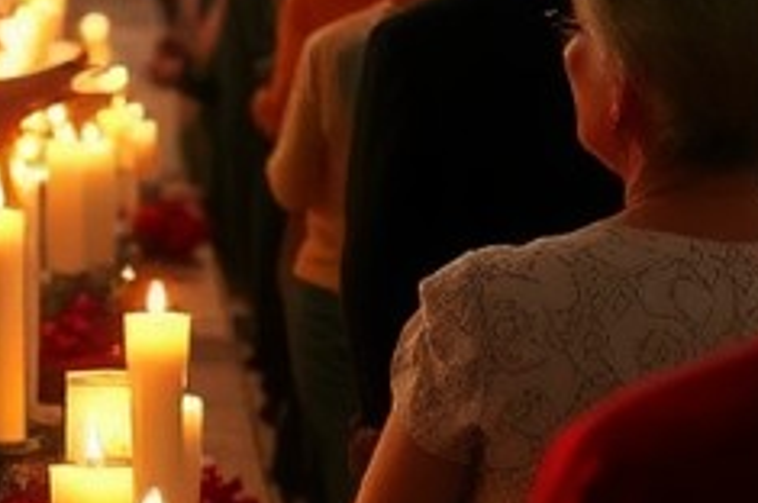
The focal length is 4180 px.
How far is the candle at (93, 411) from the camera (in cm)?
404.3
